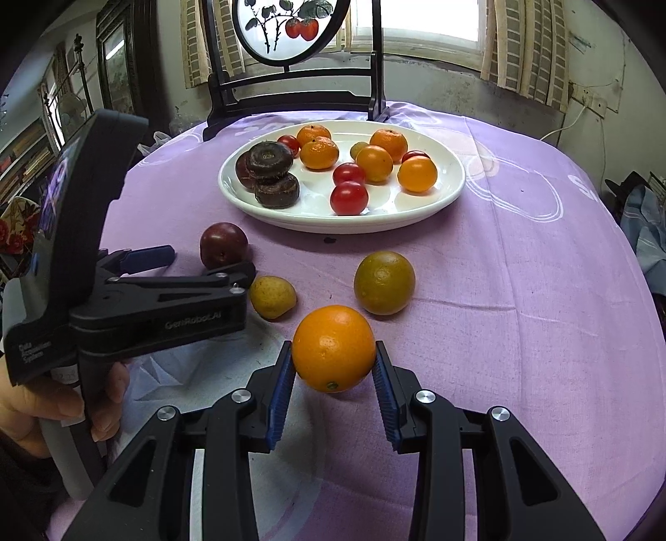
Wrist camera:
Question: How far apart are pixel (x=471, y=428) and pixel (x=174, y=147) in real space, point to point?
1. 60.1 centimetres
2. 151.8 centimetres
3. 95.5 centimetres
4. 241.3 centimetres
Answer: 1

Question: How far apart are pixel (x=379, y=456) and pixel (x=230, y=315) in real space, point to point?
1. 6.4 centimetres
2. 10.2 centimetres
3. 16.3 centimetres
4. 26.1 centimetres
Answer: 2

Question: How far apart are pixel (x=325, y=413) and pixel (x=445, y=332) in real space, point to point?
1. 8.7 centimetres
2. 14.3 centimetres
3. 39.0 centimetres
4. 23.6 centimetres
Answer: 1

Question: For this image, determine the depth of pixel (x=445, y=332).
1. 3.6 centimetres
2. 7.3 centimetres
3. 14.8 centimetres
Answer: 3

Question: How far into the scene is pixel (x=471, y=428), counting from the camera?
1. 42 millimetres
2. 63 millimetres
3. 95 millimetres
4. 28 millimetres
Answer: 2

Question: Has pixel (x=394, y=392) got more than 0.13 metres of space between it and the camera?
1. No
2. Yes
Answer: 1

